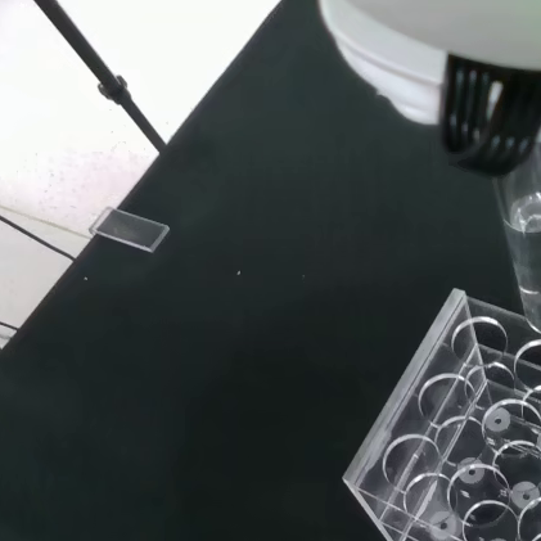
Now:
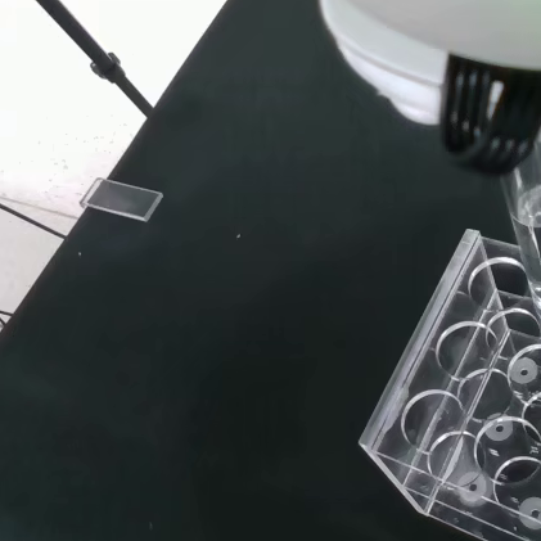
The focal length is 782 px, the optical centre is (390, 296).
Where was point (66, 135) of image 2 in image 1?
[64, 148]
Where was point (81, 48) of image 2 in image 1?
[90, 68]
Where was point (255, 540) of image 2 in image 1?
out of view
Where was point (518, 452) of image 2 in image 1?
[487, 496]
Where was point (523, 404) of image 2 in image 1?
[494, 452]
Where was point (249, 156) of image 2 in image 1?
[255, 198]
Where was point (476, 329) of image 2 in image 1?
[455, 380]
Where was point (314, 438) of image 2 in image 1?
[298, 470]
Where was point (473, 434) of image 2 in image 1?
[447, 477]
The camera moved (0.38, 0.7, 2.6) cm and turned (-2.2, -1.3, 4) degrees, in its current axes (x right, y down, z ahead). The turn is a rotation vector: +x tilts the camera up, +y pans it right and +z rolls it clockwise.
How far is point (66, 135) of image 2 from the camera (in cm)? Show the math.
Match in image 1: (64, 148)
Lens distortion: small
Corrected for the turn = (64, 148) rotated by (2.2, 1.3, -4) degrees = (72, 141)
Parallax in x = 72 − 66 = 6 px, too small to triangulate
Estimated depth ≈ 173.0 cm
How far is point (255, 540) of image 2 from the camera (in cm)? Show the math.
Match in image 1: out of view, so can't triangulate
Estimated depth ≈ 30.3 cm
